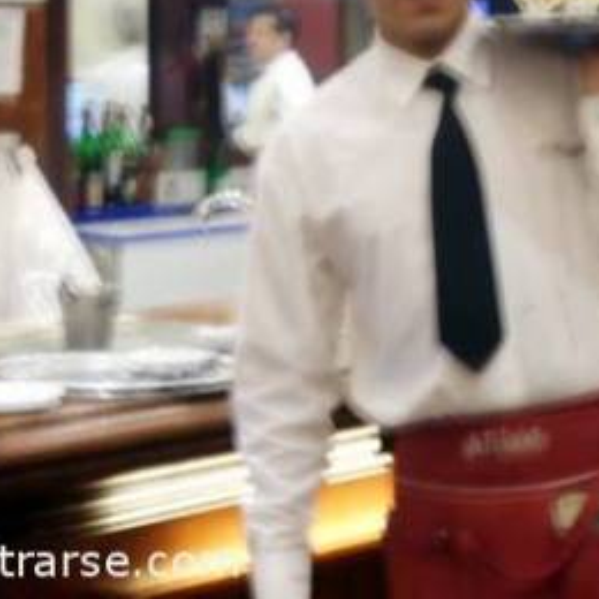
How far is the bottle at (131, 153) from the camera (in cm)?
629.9
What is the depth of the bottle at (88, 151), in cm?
614.8
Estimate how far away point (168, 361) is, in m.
2.67
